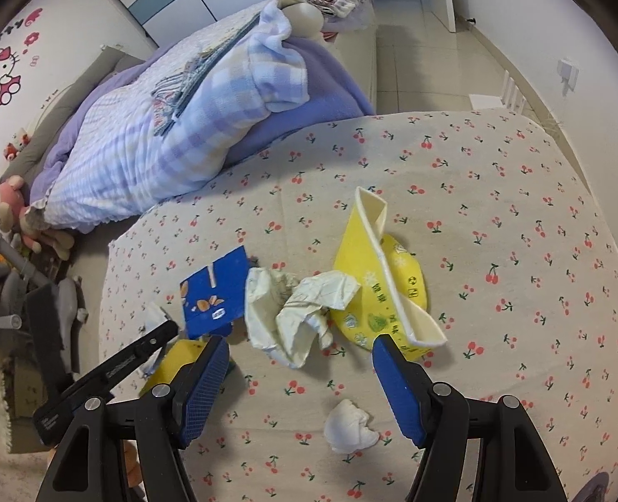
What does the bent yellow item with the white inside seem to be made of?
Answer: Paper or thin card
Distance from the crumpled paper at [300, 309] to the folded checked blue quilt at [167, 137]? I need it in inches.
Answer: distance from the folded checked blue quilt at [167, 137] to the crumpled paper at [300, 309] is roughly 10.8 inches
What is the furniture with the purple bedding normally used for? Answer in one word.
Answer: Sleeping
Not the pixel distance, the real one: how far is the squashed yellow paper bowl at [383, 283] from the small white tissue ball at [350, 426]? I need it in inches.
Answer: The small white tissue ball at [350, 426] lies at a distance from the squashed yellow paper bowl at [383, 283] of about 4.2 inches.
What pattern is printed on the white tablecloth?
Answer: Small red cherries
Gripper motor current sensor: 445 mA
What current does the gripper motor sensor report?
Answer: 445 mA
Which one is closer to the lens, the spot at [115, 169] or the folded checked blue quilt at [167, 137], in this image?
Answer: Of the spot at [115, 169] and the folded checked blue quilt at [167, 137], the one in front from the camera's view is the folded checked blue quilt at [167, 137].
